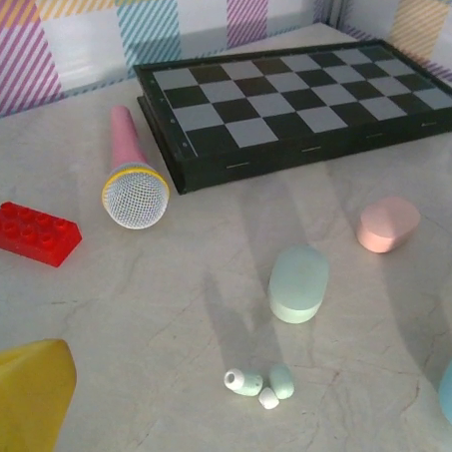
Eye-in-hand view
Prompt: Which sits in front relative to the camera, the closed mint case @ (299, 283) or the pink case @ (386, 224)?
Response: the closed mint case

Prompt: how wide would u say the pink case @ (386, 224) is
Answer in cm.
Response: approximately 4.2 centimeters

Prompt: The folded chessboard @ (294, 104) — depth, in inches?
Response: approximately 16.5 inches

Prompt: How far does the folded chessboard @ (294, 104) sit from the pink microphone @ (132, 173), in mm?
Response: approximately 196 millimeters

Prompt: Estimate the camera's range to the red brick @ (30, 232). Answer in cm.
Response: approximately 29.1 centimeters

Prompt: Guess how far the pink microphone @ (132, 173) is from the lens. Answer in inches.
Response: approximately 12.0 inches

